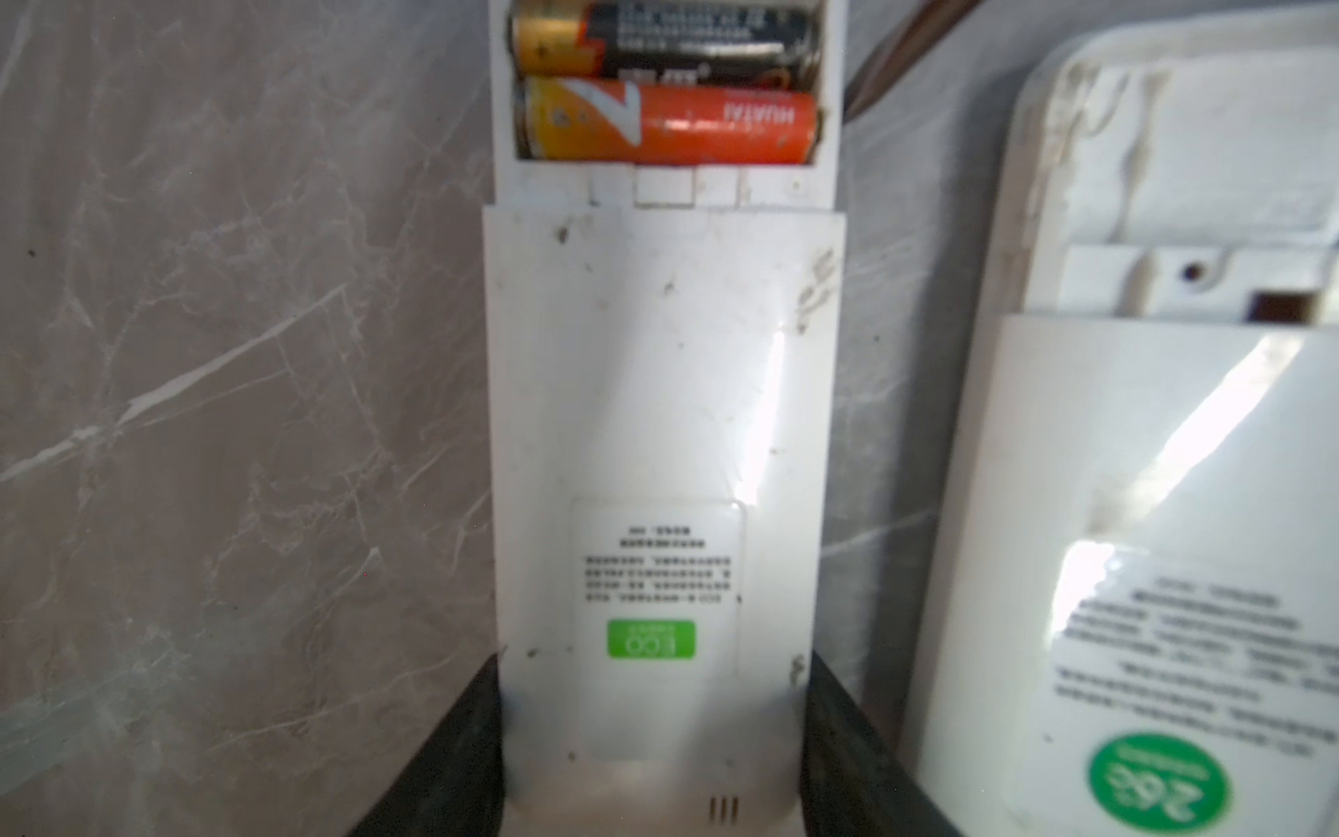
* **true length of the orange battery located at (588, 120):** 4.5 centimeters
